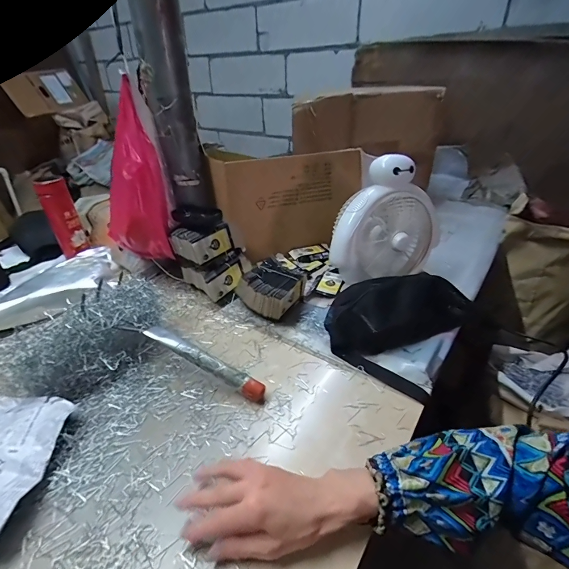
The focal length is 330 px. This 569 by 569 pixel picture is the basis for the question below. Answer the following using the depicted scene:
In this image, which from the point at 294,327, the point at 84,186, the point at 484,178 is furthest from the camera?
the point at 84,186

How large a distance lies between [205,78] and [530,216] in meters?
2.00

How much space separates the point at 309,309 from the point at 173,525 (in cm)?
39.5

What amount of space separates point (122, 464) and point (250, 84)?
218.0 cm

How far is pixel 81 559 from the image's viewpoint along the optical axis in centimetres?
32.9

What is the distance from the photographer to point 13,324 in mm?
616

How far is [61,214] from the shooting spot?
0.78m

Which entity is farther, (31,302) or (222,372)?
(31,302)

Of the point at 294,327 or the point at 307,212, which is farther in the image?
the point at 307,212

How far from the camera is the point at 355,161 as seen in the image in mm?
837

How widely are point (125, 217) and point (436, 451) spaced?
669mm

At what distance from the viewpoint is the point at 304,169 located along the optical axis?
77.6 cm

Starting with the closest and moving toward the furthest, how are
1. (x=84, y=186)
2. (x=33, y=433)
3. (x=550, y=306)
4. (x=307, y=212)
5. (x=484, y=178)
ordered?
1. (x=33, y=433)
2. (x=307, y=212)
3. (x=550, y=306)
4. (x=484, y=178)
5. (x=84, y=186)

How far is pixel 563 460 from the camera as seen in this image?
0.28 meters

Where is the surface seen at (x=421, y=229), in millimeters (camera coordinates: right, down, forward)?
(295, -119, 713)

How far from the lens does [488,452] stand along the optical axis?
312mm

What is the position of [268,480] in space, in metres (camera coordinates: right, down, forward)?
(-0.016, 0.202, 0.341)

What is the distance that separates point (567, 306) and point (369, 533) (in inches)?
40.72

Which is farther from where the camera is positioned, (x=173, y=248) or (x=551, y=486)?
(x=173, y=248)

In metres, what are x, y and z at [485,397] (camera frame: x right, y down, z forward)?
(0.461, 0.260, 0.760)

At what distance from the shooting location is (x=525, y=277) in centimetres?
100.2

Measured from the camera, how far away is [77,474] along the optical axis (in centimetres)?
40.1

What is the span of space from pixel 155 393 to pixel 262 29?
81.72 inches
